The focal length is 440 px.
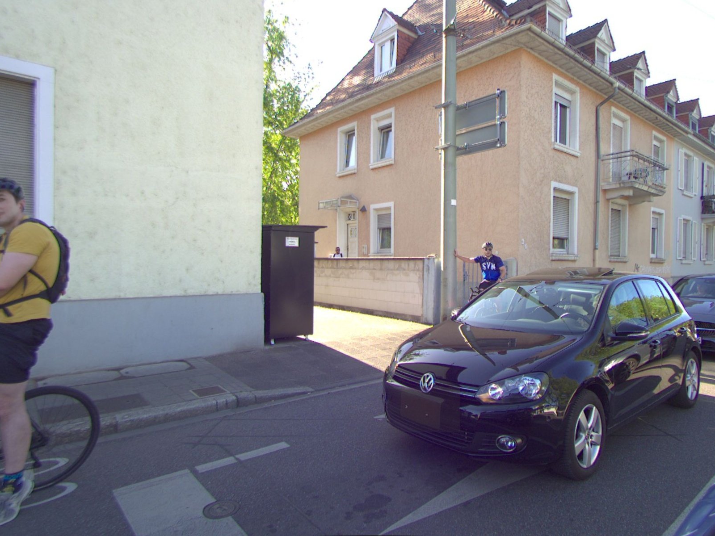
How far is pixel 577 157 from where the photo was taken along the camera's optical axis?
45.3 ft

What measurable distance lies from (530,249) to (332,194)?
9.27 m

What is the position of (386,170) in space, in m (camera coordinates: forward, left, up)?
(16.21, -1.08, 3.44)

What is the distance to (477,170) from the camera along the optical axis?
13.1m

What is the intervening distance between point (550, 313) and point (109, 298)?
5547mm

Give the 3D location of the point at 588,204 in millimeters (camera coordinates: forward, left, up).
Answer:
(14425, -7639, 2009)

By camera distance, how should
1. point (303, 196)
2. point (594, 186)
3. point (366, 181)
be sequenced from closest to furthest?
1. point (594, 186)
2. point (366, 181)
3. point (303, 196)

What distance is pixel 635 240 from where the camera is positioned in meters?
16.9

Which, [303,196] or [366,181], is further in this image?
[303,196]

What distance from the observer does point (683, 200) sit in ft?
67.2

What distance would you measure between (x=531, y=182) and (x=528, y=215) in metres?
0.89

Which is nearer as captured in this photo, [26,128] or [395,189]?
[26,128]

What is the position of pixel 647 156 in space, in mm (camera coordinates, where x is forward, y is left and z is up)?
(14779, -9876, 3679)

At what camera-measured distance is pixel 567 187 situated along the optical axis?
13.6m

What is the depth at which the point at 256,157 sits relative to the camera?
284 inches

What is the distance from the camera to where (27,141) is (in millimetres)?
5508

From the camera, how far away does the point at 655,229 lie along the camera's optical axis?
18412mm

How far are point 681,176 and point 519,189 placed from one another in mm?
13725

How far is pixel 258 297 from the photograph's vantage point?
23.6 ft

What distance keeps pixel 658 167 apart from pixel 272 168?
873 inches

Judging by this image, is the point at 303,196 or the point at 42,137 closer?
the point at 42,137

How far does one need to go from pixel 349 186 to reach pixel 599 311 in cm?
1488

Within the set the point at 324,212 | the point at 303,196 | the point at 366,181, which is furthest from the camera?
the point at 303,196
